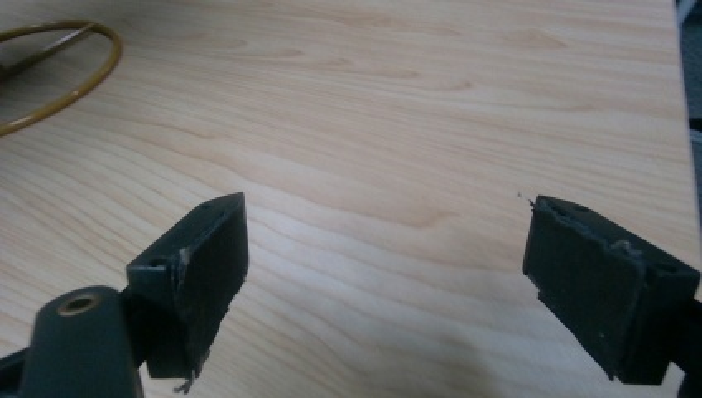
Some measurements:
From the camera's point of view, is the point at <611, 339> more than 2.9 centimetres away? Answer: yes
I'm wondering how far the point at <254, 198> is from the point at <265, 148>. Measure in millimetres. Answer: The distance is about 34 millimetres.
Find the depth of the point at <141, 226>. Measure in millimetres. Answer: It's about 167 millimetres away.
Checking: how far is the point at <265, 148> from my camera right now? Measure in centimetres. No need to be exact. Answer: Looks like 19 centimetres.
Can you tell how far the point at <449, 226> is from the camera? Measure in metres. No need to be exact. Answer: Close to 0.15 metres.
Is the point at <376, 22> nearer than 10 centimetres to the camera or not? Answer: no
